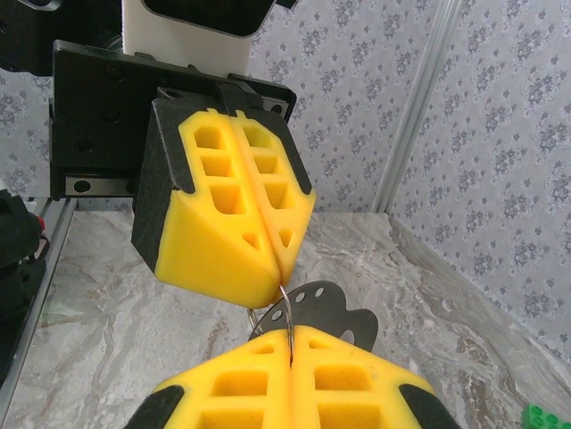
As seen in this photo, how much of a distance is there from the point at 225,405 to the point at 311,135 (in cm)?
77.0

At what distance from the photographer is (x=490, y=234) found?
2.220ft

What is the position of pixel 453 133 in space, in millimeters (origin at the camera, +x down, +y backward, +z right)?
(-178, -759, 366)

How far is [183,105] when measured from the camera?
0.116 m

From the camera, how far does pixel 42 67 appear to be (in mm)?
194

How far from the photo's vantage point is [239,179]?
0.108 meters

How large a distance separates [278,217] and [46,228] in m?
0.615

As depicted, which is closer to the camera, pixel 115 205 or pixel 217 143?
pixel 217 143

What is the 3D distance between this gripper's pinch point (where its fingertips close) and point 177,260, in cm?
4.0

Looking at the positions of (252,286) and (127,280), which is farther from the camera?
(127,280)

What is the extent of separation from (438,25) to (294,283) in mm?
646

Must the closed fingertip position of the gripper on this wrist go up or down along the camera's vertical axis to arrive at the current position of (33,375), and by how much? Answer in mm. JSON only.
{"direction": "down", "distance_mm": 130}

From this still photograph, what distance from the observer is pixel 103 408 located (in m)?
0.339

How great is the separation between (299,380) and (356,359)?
1.4 cm

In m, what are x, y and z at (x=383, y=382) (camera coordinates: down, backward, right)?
(0.031, -0.064, 0.018)

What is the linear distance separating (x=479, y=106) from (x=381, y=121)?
215mm

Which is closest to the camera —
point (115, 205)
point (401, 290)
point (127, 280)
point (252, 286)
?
point (252, 286)

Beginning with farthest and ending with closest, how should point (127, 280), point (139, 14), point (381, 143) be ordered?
1. point (381, 143)
2. point (127, 280)
3. point (139, 14)

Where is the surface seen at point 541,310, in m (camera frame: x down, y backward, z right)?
(0.163, -0.589, 0.434)

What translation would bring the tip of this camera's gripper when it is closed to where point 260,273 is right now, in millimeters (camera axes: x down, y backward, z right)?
(-19, -3, -8)

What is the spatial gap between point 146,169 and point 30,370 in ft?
1.235

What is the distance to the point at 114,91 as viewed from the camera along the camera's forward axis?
0.118 meters

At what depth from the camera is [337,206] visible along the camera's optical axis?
36.31 inches

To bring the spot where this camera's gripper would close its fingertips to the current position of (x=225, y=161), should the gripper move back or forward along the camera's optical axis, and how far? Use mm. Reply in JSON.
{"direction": "forward", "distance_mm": 17}

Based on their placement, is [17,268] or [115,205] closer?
[17,268]

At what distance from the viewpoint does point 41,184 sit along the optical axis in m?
0.646

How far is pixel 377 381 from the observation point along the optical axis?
0.065 meters
